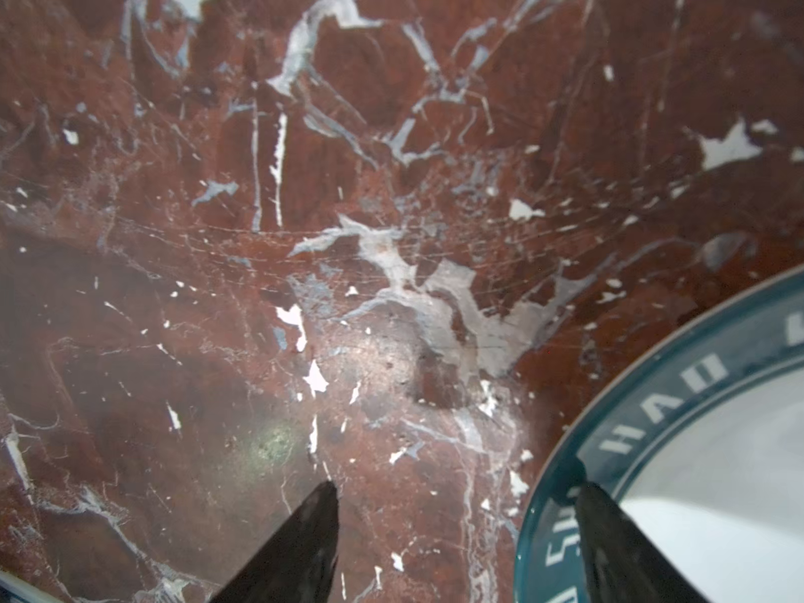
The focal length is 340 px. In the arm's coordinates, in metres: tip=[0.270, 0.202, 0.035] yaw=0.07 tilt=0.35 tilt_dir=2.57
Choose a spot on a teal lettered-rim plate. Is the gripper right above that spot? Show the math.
Teal lettered-rim plate: at (766, 417)
Where the gripper would land: (470, 437)
Offset right in the image ≈ 0.077 m
Offset up in the image ≈ 0.026 m
Image right, in the arm's axes = (cos(yaw), sin(yaw)) = (cos(0.07), sin(0.07)) = (0.998, 0.070)
Image up, in the arm's axes = (-sin(yaw), cos(yaw)) = (-0.070, 0.998)
Move = offset right * image right + offset up * image up = 0.077 * (0.998, 0.070) + 0.026 * (-0.070, 0.998) = (0.075, 0.031) m
Target = tip + move = (0.270, 0.202) + (0.075, 0.031) = (0.345, 0.233) m
Distance to move = sqrt(0.075^2 + 0.031^2) = 0.081 m
Lined up (within 0.02 m)? 0.081 >= 0.02, so no
